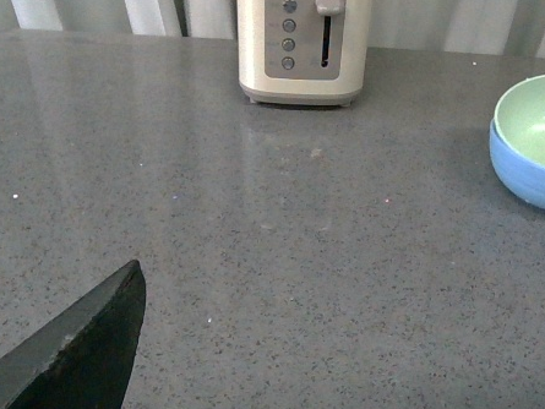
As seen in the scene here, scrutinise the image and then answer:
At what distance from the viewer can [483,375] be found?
285 millimetres

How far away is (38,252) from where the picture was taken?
370 mm

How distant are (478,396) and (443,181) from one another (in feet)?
0.730

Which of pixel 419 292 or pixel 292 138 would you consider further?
pixel 292 138

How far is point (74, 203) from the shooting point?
42.0cm

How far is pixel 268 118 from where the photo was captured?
558mm

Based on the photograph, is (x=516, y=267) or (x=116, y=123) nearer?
(x=516, y=267)

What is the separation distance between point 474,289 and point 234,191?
0.697 feet

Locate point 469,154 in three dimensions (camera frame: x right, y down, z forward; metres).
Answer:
(0.203, -0.051, 0.490)

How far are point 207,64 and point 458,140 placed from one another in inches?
14.55

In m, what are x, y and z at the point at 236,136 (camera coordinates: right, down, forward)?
(-0.038, -0.073, 0.521)

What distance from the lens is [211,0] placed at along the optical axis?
2.460 ft

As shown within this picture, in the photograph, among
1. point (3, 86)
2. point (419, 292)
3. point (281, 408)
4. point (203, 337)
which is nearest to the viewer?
point (281, 408)

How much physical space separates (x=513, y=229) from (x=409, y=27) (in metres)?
0.468

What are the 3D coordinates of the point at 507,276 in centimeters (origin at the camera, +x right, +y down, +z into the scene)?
(17.2, 5.2, 35.1)

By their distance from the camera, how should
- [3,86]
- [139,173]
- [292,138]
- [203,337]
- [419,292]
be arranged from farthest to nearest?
[3,86] > [292,138] > [139,173] > [419,292] > [203,337]

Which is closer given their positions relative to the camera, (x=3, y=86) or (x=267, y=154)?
(x=267, y=154)

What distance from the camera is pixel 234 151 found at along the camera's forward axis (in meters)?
0.494

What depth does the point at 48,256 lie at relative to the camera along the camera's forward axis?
1.200ft

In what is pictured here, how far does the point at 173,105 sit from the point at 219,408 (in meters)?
0.394

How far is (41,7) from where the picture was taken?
78.7 cm

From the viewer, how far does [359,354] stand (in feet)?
0.974

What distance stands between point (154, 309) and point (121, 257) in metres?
0.060
